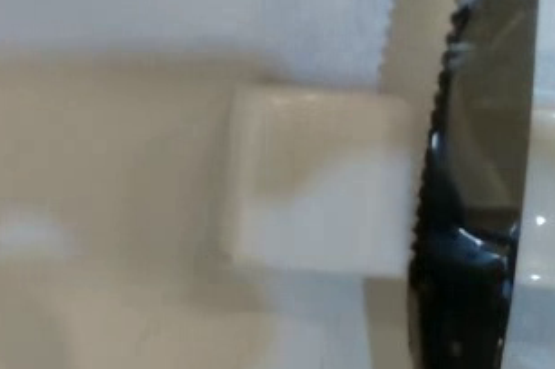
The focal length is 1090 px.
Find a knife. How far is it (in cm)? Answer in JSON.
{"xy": [461, 279], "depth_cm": 18.7}
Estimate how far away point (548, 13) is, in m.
0.196
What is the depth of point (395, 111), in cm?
18.8
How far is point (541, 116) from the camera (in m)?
0.185
